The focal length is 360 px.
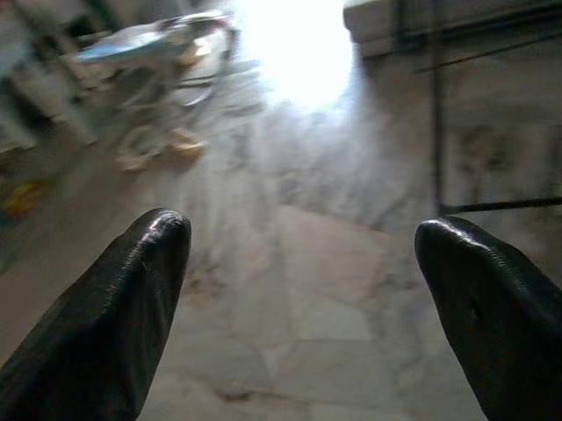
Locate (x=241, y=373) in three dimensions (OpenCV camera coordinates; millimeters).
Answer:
(-94, 360, 773)

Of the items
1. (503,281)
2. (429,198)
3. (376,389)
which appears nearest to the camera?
(503,281)

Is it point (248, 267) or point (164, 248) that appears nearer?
point (164, 248)

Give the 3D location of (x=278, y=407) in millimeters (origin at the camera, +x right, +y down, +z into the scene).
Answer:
(-13, 408, 726)

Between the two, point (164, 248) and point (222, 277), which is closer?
point (164, 248)

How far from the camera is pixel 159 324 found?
0.257 feet

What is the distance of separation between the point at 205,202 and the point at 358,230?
1.618 ft

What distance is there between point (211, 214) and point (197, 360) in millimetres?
421

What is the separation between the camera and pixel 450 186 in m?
0.898

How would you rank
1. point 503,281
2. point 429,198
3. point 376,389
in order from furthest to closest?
point 429,198
point 376,389
point 503,281

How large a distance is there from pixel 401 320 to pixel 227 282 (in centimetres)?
42.2

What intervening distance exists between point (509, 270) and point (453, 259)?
0.016 m

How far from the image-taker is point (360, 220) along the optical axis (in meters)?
0.910

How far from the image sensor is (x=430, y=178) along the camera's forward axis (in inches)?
36.68

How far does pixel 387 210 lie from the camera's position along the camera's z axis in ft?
2.973

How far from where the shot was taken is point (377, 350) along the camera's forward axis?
2.433ft

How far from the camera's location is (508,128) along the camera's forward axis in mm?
962

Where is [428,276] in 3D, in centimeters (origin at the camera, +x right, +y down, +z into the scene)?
(3.9, 1.8, 9.6)

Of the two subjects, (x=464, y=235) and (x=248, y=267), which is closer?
(x=464, y=235)

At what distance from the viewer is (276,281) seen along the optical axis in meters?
0.868

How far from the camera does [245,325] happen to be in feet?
2.706
